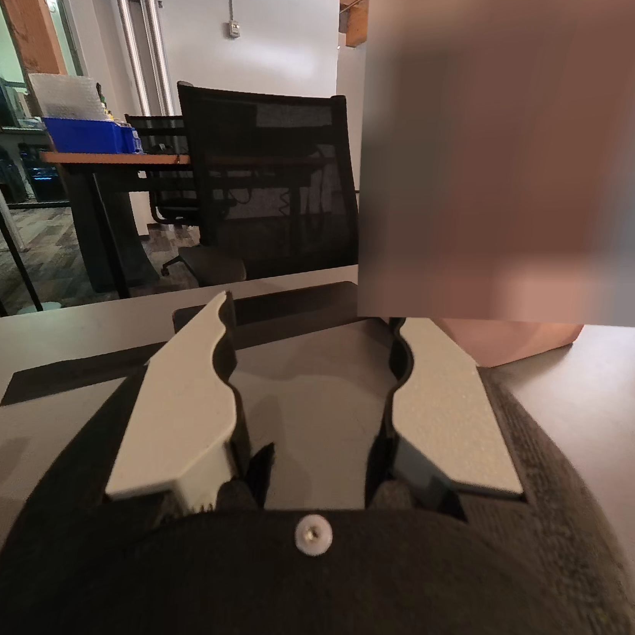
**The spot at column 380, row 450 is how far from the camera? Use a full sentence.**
Along the camera's viewing axis, the spot at column 380, row 450 is 0.20 meters out.

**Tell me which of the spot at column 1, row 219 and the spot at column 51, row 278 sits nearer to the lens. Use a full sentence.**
Comparing the spot at column 1, row 219 and the spot at column 51, row 278, the smaller distance from the camera belongs to the spot at column 1, row 219.

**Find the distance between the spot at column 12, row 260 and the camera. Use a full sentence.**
The spot at column 12, row 260 is at a depth of 2.75 meters.

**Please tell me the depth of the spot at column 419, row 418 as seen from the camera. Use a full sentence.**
The camera is separated from the spot at column 419, row 418 by 0.07 meters.

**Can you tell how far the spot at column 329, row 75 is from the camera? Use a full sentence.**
Looking through the camera, the spot at column 329, row 75 is about 4.22 meters away.

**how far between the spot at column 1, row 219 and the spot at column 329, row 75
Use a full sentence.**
The spot at column 329, row 75 lies at a distance from the spot at column 1, row 219 of about 4.18 meters.

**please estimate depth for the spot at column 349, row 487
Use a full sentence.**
The spot at column 349, row 487 is at a depth of 0.18 meters.

